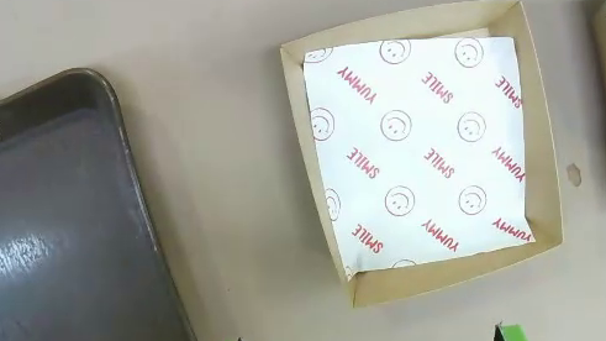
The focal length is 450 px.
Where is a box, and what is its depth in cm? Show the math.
Position in the image: (470, 19)
Endpoints: (398, 13), (459, 281)
Apparent span = sqrt((459 - 398)^2 + (281 - 13)^2) = 275 px
True span ≈ 15.1 cm
Distance = focal length * true span / apparent span = 450 * 15.1 / 275 = 24.7 cm
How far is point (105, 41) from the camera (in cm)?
21.9
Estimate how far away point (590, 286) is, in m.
0.290
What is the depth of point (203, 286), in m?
0.255
